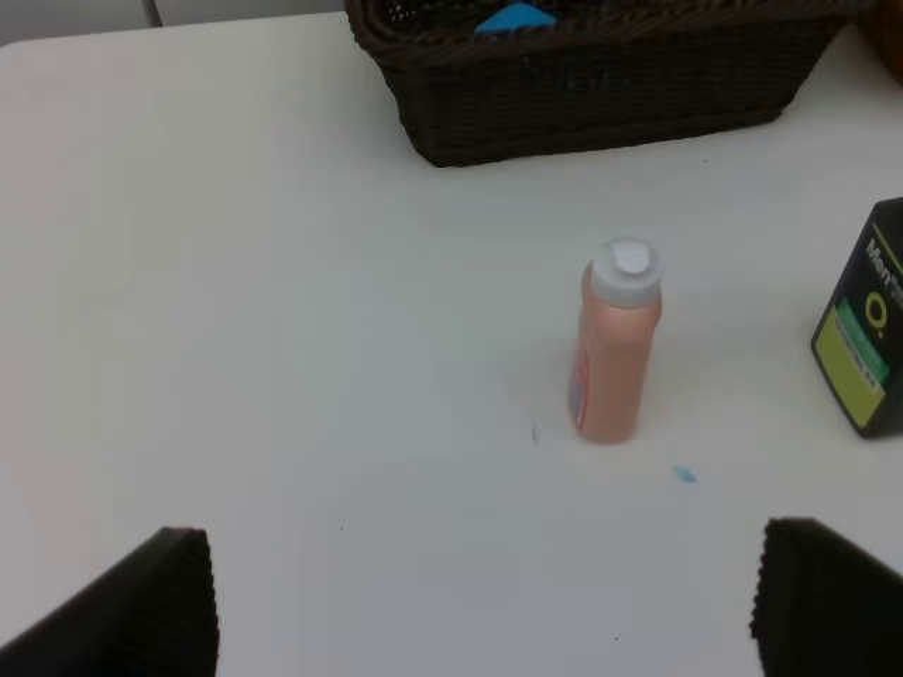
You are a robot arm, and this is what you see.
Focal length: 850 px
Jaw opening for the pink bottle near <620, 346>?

3.2 cm

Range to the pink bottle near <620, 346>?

35.7 cm

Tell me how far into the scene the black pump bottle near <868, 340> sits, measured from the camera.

38.8 cm

